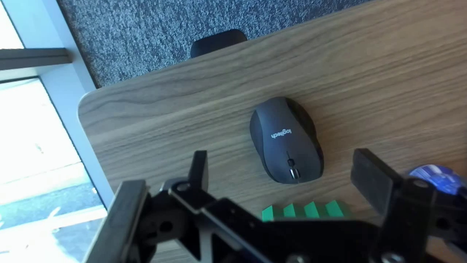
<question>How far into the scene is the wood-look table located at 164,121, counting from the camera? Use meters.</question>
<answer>0.318 meters</answer>
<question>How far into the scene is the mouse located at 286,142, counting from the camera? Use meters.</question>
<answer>0.272 meters</answer>
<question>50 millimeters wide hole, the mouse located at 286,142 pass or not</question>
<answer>no</answer>
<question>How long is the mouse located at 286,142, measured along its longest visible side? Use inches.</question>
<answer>3.9 inches</answer>
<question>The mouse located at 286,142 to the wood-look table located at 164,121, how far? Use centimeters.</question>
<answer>14.5 centimeters</answer>
